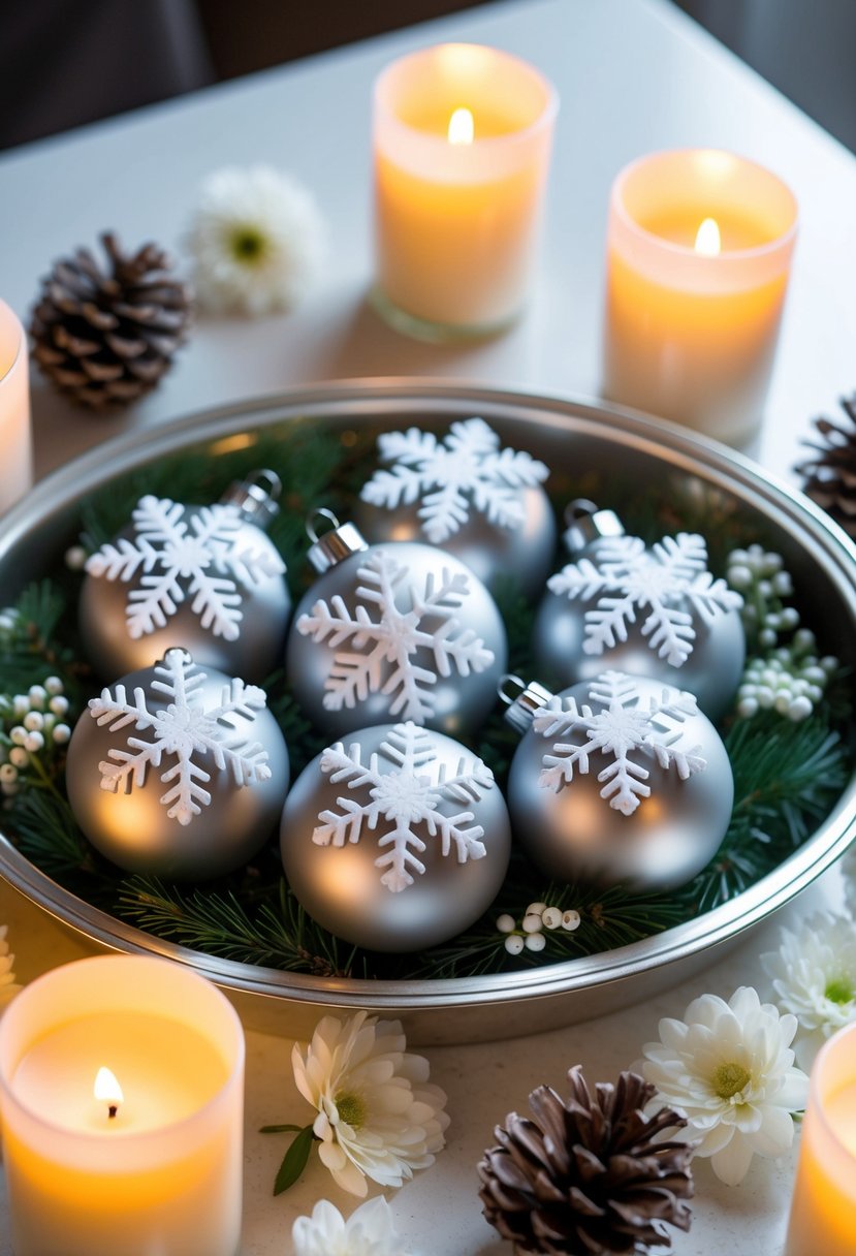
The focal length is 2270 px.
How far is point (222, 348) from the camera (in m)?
0.866
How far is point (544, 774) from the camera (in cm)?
64.7
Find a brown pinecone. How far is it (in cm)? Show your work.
Position in the image: (109, 324)
Edge pixels: (62, 390), (161, 250)
Apparent size = sqrt((161 - 62)**2 + (390 - 250)**2) = 171 px
True size ~ 6.2 cm
Depth = focal length * true size / apparent size = 2270 * 6.2 / 171 = 82.3 cm
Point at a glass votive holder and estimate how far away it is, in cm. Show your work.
Position in the image: (457, 187)
Edge pixels: (442, 341), (470, 44)
Apparent size = sqrt((470 - 442)**2 + (341 - 44)**2) = 298 px
True size ~ 11.1 cm
Depth = focal length * true size / apparent size = 2270 * 11.1 / 298 = 84.6 cm
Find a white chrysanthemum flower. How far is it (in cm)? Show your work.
Position in the image: (731, 1079)
Edge pixels: (705, 996), (749, 1167)
Apparent size = sqrt((749 - 705)**2 + (1167 - 996)**2) = 177 px
True size ~ 4.9 cm
Depth = focal length * true size / apparent size = 2270 * 4.9 / 177 = 62.8 cm
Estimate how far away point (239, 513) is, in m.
0.728
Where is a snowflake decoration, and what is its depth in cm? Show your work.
Position in the image: (184, 564)
Edge pixels: (88, 562), (284, 569)
Apparent size = sqrt((284 - 88)**2 + (569 - 562)**2) = 196 px
True size ~ 6.0 cm
Depth = focal length * true size / apparent size = 2270 * 6.0 / 196 = 69.5 cm
